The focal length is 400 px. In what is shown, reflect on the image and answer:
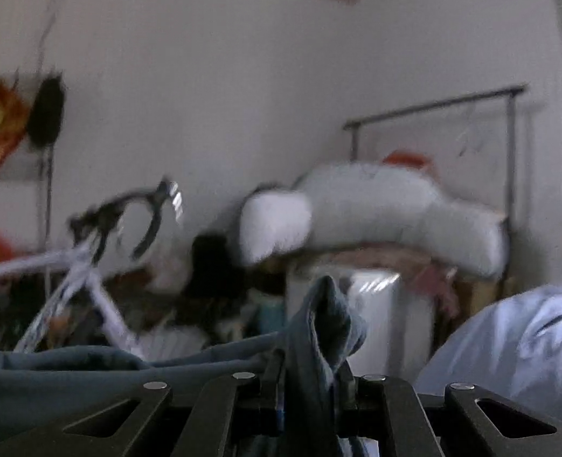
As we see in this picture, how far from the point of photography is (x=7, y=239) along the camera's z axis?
57.18 inches

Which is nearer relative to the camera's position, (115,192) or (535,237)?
(535,237)

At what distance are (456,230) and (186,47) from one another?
4.735 ft

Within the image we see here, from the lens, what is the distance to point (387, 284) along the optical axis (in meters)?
0.974

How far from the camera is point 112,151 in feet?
5.298

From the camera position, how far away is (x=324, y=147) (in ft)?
6.371

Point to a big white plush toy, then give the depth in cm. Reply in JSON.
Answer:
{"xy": [382, 208], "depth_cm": 104.6}

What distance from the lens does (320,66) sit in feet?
6.339

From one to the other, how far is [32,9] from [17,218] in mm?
1010

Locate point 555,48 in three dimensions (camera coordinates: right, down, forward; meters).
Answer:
(0.944, -0.663, 1.085)

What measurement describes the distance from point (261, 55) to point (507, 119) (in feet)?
3.825

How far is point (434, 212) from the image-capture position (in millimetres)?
1014

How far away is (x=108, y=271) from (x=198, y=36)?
3.686 feet

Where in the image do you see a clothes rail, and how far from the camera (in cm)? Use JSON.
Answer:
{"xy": [445, 104], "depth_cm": 136.1}

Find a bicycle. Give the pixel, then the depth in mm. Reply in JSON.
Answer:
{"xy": [81, 257], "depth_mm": 1071}

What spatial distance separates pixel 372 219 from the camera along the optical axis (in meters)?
1.043

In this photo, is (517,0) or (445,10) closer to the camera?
(517,0)

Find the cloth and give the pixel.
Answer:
(43, 375)

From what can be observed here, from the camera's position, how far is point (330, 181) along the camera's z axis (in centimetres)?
113.1

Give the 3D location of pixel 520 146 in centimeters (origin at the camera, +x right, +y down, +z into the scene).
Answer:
(84.7, -31.1, 125.2)
